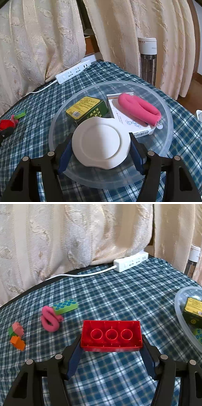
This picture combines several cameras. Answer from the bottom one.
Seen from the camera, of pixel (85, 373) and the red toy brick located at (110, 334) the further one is pixel (85, 373).
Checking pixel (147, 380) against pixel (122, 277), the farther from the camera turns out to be pixel (122, 277).
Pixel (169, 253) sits 43.6 cm from the camera.
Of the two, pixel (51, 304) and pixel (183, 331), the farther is pixel (51, 304).
